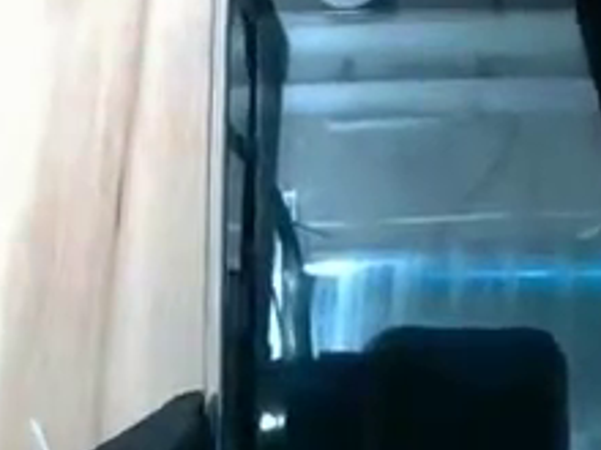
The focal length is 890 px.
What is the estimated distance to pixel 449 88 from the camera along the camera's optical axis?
11.1 cm

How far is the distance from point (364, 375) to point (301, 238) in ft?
0.060

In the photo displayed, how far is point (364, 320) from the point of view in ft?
0.350

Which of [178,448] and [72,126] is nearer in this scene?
[178,448]

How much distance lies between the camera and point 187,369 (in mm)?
117

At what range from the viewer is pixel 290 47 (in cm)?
11.5

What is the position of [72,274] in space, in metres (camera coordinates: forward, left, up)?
(0.121, 0.028, -0.007)

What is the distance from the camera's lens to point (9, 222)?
12.3 cm

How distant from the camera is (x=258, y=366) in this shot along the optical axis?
0.107 metres

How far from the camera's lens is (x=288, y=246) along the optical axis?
11.0cm

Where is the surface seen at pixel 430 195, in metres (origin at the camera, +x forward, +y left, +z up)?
(0.109, -0.016, 0.004)

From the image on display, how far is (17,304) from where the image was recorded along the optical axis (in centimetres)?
12.1

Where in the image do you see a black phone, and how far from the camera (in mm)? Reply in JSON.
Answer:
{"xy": [523, 298], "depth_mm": 105}

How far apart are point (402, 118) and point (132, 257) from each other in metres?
0.039

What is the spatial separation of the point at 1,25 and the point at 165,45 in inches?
0.85
